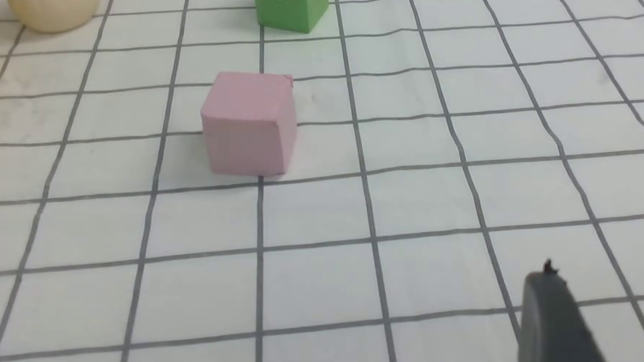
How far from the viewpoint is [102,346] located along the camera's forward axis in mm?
256

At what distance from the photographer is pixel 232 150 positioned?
0.302 metres

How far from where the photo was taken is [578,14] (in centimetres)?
38.6

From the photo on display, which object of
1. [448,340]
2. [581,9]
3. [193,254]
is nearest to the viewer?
[448,340]

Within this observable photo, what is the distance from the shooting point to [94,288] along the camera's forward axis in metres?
0.275

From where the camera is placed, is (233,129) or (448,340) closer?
(448,340)

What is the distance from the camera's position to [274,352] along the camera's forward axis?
0.247 meters

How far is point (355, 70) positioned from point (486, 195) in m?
0.115

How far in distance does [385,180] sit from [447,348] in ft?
0.292

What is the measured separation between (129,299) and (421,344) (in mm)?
117

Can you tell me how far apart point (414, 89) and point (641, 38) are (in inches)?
5.30

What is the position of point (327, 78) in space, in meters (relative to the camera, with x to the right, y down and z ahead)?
(0.003, -0.056, 0.361)

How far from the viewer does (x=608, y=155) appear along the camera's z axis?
11.86 inches

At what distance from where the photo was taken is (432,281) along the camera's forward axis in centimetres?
26.2

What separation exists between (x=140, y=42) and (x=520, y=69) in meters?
0.222

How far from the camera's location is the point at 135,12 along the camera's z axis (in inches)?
16.63

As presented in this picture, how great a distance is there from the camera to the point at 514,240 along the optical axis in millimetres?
273

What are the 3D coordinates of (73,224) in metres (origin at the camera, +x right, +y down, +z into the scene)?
(-0.109, 0.019, 0.300)

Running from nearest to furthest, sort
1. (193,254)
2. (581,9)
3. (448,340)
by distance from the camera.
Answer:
(448,340)
(193,254)
(581,9)

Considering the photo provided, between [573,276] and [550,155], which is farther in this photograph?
[550,155]

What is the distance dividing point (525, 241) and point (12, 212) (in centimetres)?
22.7

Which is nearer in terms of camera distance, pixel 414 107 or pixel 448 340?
pixel 448 340

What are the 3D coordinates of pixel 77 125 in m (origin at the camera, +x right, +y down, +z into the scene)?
(-0.126, -0.029, 0.348)
